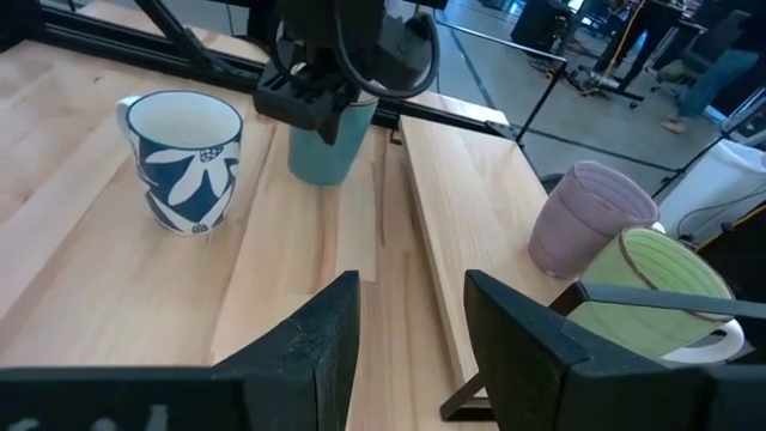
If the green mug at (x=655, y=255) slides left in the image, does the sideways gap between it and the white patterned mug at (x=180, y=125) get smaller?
Yes
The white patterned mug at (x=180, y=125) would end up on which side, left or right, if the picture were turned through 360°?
Left
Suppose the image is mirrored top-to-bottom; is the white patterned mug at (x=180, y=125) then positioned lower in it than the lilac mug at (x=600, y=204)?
Yes
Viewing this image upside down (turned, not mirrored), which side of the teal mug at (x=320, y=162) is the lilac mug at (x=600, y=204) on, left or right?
Left
